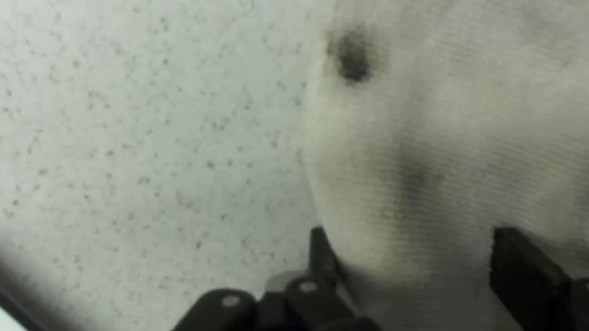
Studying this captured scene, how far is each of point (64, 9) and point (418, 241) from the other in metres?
0.127

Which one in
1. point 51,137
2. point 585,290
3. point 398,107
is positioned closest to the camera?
point 585,290

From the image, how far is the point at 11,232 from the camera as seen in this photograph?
177 mm

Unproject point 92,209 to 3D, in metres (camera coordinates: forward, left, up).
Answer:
(0.173, 0.068, -0.015)

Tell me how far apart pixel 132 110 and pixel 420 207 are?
0.312ft

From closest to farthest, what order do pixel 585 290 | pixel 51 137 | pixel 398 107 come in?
1. pixel 585 290
2. pixel 398 107
3. pixel 51 137

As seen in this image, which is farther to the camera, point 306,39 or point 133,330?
point 133,330

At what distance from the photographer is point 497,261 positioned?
155mm

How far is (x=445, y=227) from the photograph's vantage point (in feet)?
0.500

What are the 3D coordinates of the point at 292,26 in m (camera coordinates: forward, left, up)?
(0.154, 0.000, 0.042)

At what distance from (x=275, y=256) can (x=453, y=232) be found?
0.060 m

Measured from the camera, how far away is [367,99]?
0.477ft

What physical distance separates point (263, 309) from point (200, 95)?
2.87 inches

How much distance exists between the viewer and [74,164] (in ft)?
0.556

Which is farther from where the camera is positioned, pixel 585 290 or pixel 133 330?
pixel 133 330

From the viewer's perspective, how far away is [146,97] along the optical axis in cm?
16.2

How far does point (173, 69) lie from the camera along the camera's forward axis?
0.160 m

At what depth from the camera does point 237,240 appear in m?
0.173

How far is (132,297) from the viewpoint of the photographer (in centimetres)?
18.1

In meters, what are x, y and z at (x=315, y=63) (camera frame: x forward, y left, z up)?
(0.152, -0.006, 0.030)

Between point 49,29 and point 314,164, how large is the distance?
90mm

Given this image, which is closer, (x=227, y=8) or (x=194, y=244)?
(x=227, y=8)
